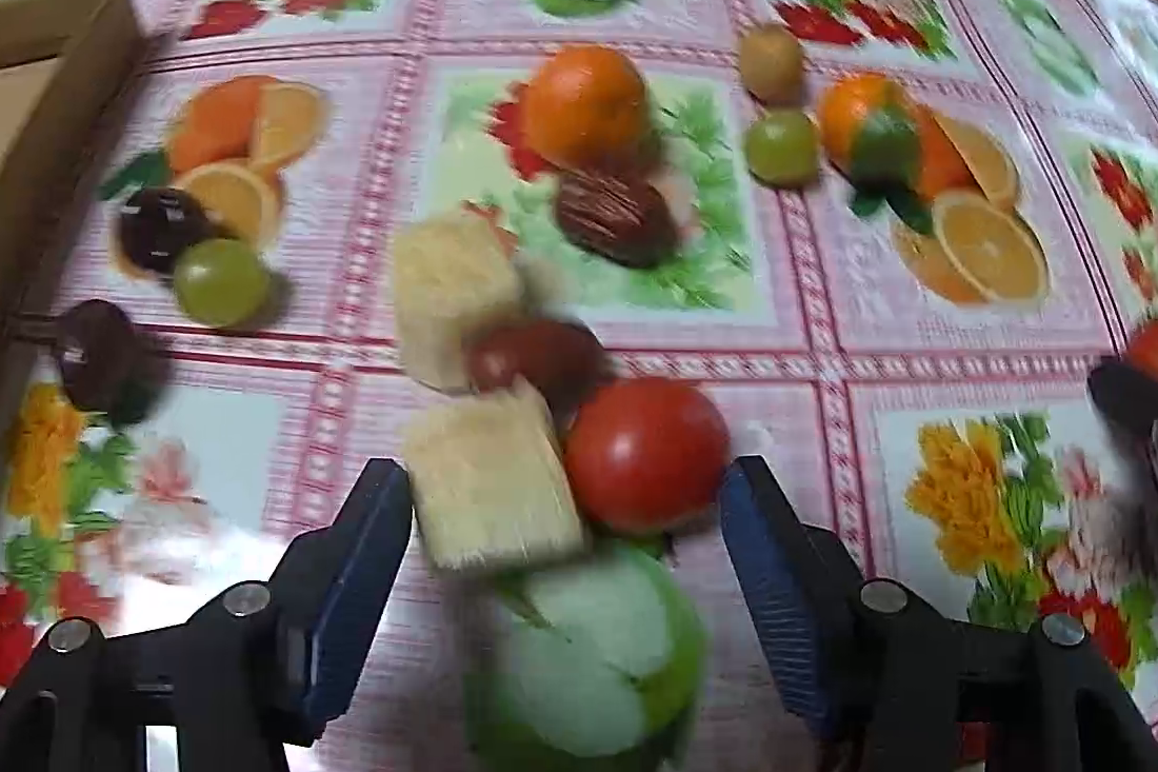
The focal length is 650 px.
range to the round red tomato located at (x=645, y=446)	11.6 centimeters
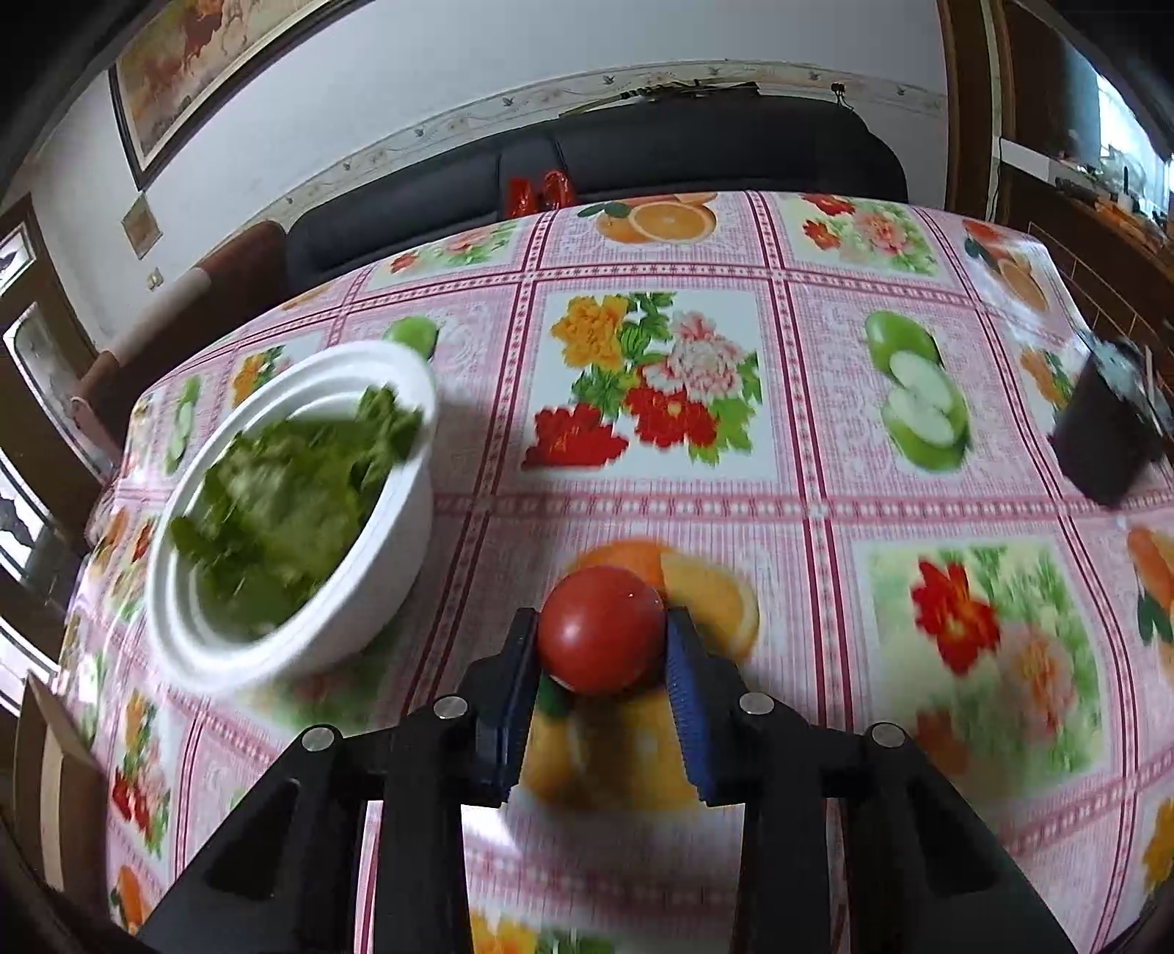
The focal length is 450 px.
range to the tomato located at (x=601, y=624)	10.2 centimeters
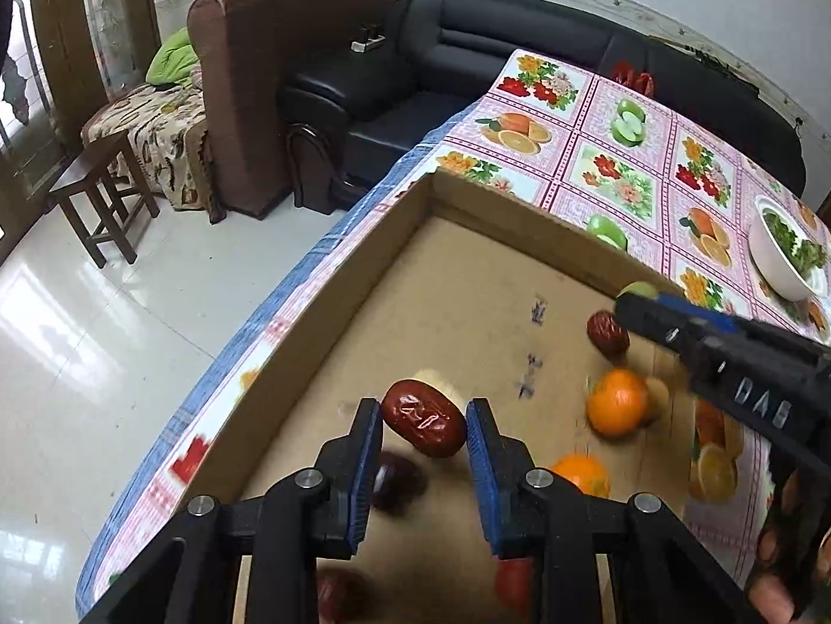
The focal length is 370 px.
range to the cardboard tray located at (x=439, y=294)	22.3 centimeters
